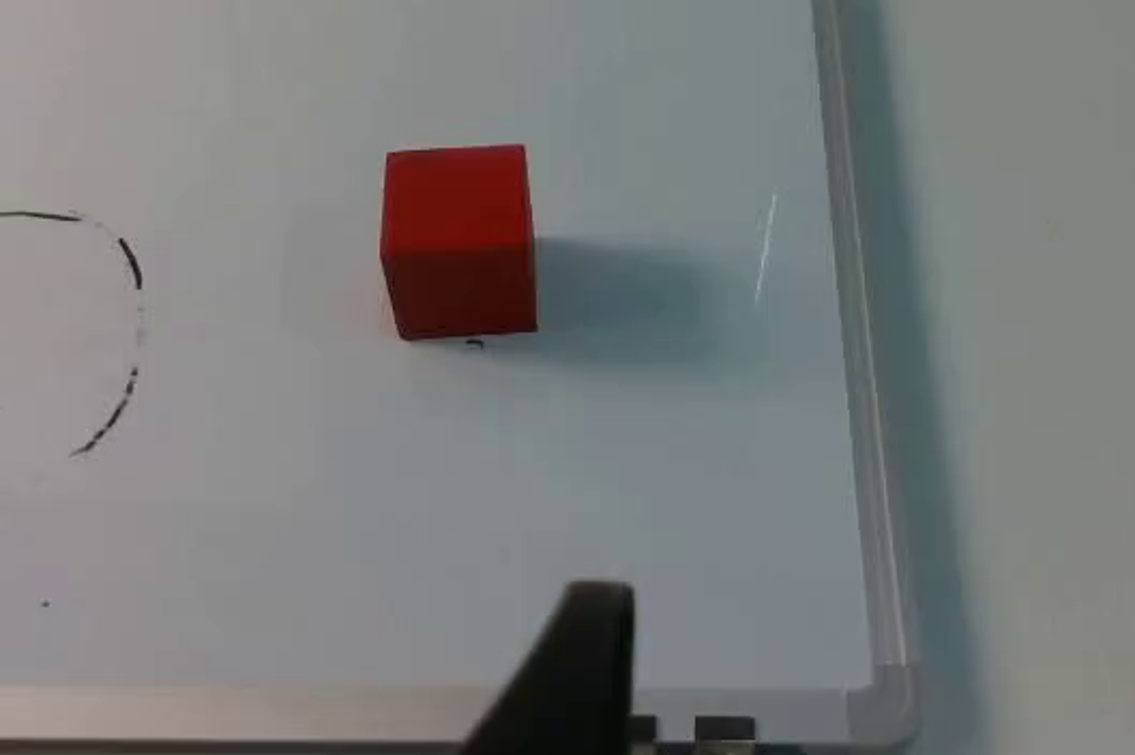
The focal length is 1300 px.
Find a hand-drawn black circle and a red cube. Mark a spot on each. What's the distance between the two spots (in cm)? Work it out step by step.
Hand-drawn black circle: at (39, 215), depth ≈ 50.9 cm
Red cube: at (455, 209), depth ≈ 44.4 cm
Gap in the image plane ≈ 17.1 cm
Depth gap = 50.9 − 44.4 = 6.5 cm
Total distance = √(gap in the image plane² + depth gap²) = √(17.1² + 6.5²) = 18.3 cm
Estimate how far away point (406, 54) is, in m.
0.58
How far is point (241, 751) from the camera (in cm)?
38.5
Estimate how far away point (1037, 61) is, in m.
0.59
